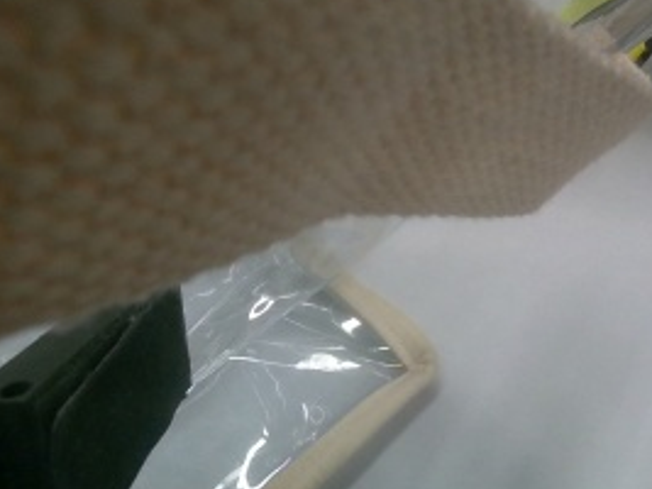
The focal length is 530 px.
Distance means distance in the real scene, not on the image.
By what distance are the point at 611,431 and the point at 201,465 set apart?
4.88 inches

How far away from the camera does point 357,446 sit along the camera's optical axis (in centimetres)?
14.0

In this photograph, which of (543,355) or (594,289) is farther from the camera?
(594,289)

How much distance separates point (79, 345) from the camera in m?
0.07

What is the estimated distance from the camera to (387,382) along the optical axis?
15.8 cm

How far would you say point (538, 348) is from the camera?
0.18m

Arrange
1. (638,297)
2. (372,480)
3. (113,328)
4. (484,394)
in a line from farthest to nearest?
(638,297), (484,394), (372,480), (113,328)

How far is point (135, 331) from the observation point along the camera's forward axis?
0.239 feet

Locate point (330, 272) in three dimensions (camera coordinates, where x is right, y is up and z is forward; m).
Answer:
(0.002, -0.010, 0.189)

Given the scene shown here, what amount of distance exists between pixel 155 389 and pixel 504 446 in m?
0.11

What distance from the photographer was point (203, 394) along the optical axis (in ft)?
0.51

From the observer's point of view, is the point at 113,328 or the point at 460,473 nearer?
the point at 113,328

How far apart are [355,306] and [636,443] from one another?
3.90 inches

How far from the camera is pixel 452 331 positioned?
0.18m

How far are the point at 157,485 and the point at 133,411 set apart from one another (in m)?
0.08

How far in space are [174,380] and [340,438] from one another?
68mm

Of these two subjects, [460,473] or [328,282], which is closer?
[460,473]

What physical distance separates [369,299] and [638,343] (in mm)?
102

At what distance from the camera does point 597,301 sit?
0.20 metres

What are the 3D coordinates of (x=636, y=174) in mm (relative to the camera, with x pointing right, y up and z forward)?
(164, 37, 266)

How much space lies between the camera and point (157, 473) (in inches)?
5.45

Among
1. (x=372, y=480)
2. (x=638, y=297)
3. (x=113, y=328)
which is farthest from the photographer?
(x=638, y=297)

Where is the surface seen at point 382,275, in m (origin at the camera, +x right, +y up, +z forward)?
(0.022, -0.012, 0.200)
